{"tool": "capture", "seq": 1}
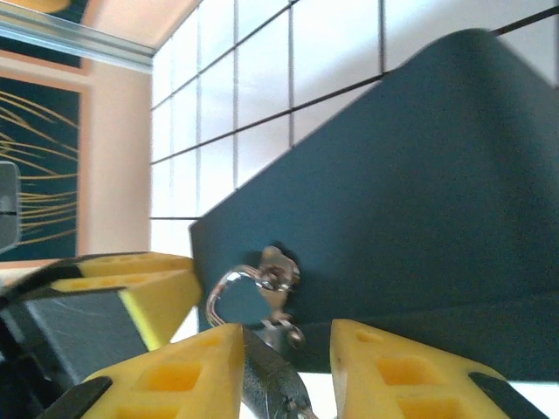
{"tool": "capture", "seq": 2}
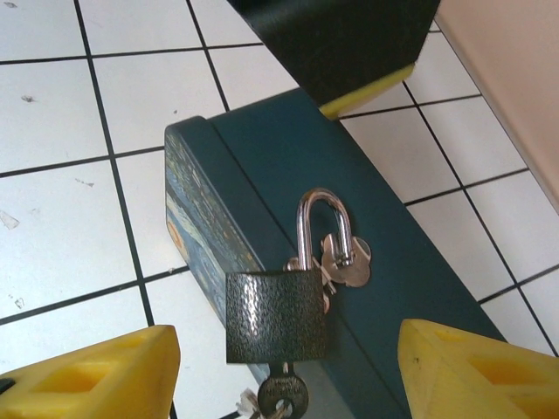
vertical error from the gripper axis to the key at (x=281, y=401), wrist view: down by 2.9 cm
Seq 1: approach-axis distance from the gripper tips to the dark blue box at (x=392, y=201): 1.0 cm
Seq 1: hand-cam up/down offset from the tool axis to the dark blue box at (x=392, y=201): up by 3.7 cm
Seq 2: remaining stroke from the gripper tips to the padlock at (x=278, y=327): 1.1 cm
